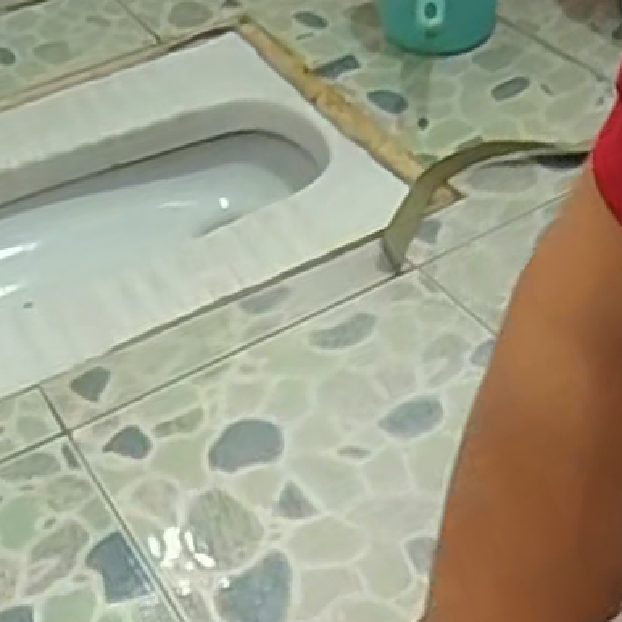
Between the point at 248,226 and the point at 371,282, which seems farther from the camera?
the point at 248,226

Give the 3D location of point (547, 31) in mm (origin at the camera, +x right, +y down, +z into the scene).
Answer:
(238, -284, 1104)

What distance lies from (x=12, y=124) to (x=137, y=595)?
56.6 cm

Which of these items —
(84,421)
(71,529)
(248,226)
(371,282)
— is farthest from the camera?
(248,226)

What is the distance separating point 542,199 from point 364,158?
0.17 metres

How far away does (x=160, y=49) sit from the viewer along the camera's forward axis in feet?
3.71

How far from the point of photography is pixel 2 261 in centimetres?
100.5

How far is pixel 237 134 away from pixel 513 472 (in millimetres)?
763

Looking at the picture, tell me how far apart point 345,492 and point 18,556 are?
20.9cm

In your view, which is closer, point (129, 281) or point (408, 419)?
point (408, 419)

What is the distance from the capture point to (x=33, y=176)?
1028 millimetres

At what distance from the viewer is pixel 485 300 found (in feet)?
2.73

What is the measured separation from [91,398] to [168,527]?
131 mm

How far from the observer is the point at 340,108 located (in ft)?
3.38

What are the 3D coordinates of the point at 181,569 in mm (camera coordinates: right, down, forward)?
(-80, 157, 669)

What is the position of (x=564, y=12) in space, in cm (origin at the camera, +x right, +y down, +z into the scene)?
(26.1, -31.0, 112.8)

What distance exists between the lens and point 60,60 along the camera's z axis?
111.0 cm

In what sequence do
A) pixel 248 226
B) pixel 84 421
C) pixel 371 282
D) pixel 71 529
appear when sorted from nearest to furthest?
pixel 71 529 → pixel 84 421 → pixel 371 282 → pixel 248 226

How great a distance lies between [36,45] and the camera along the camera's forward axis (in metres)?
1.13

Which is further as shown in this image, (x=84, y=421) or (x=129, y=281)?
(x=129, y=281)

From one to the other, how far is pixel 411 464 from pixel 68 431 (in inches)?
9.28

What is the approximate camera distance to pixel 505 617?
39.0 centimetres

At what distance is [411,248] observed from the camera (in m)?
0.88
